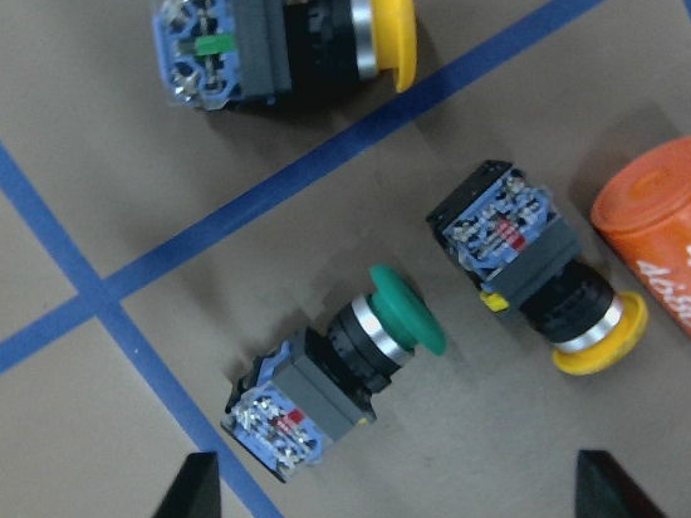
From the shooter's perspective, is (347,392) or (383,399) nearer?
(347,392)

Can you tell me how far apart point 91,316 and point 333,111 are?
117 mm

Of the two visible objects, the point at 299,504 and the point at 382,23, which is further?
the point at 299,504

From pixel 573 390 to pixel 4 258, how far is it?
22.5cm

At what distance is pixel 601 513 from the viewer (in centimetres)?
13.2

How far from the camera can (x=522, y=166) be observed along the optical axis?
214 millimetres

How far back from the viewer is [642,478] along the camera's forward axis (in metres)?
0.250

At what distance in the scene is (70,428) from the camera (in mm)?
228

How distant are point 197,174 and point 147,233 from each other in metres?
0.029

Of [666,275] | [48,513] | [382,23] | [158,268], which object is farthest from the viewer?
[48,513]

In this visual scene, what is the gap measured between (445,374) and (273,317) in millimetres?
72

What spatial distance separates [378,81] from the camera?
0.204 meters

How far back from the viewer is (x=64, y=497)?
0.770ft

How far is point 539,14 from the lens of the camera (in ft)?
0.661

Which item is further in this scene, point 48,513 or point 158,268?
point 48,513

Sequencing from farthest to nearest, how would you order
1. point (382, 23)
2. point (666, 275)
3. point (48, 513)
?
point (48, 513), point (666, 275), point (382, 23)

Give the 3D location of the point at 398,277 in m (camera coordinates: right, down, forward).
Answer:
(0.019, 0.006, 0.205)

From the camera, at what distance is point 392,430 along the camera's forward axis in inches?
9.33

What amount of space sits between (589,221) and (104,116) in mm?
182

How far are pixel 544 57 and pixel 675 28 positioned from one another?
4.9 cm

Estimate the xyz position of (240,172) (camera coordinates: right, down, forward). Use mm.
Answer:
(-38, -31, 209)

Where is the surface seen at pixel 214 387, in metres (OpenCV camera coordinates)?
(-0.051, 0.050, 0.228)

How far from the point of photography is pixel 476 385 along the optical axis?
0.235 metres
